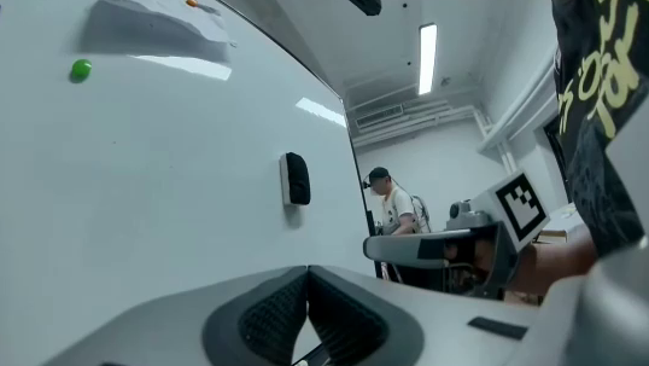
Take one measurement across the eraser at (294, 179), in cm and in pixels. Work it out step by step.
True span ≈ 11.7 cm
Endpoints: (292, 152), (297, 206)
Span in pixels = sqrt((297 - 292)^2 + (206 - 152)^2) = 54 px
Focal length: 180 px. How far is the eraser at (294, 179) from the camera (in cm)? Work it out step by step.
Depth = focal length * true span / span in pixels = 180 * 11.7 / 54 = 39.0 cm
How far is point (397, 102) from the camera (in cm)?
354.3
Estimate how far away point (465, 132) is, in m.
3.03
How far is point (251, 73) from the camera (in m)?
0.40
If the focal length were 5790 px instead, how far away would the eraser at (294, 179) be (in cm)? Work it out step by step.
Depth = focal length * true span / span in pixels = 5790 * 11.7 / 54 = 1254.5 cm
